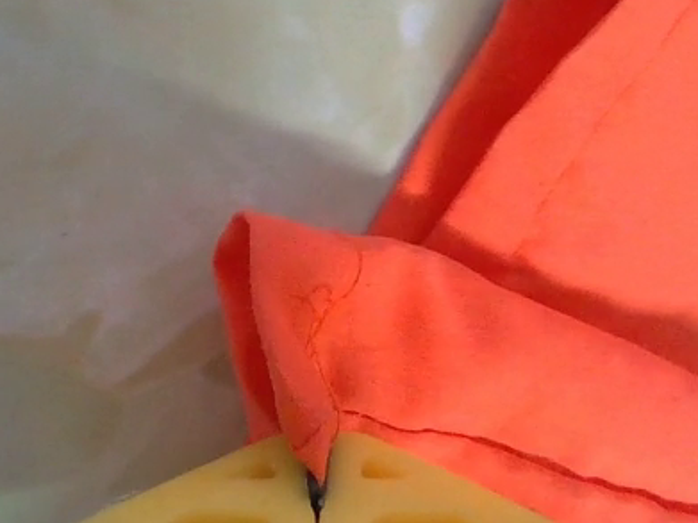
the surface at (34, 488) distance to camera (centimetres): 9
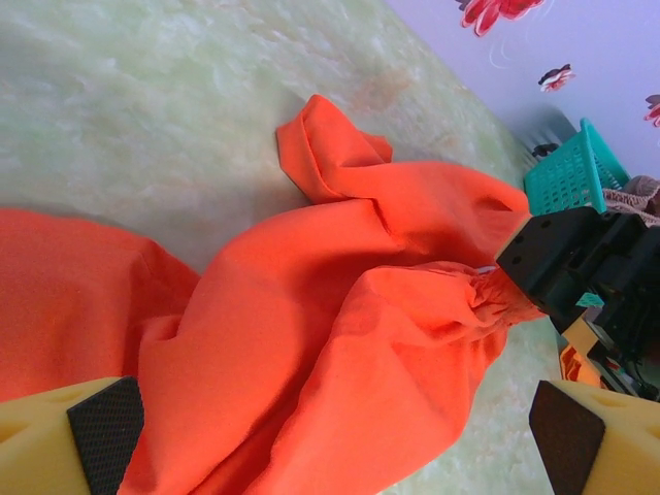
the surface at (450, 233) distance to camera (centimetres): 31
